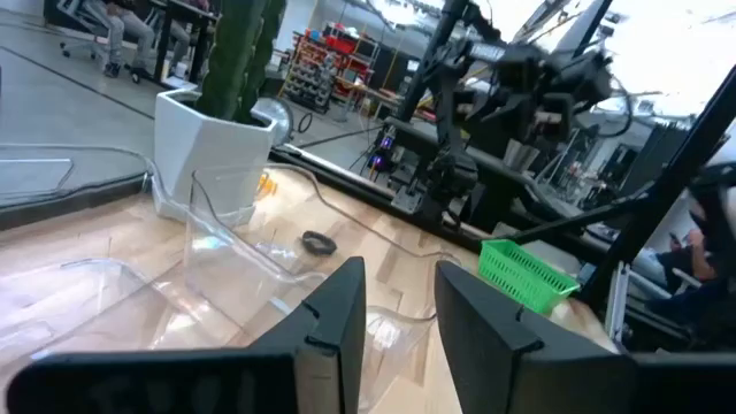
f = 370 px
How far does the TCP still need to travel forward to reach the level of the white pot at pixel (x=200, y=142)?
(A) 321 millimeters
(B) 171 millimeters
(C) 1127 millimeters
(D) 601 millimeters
A
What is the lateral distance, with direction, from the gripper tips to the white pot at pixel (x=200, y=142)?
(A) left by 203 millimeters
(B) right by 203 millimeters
A
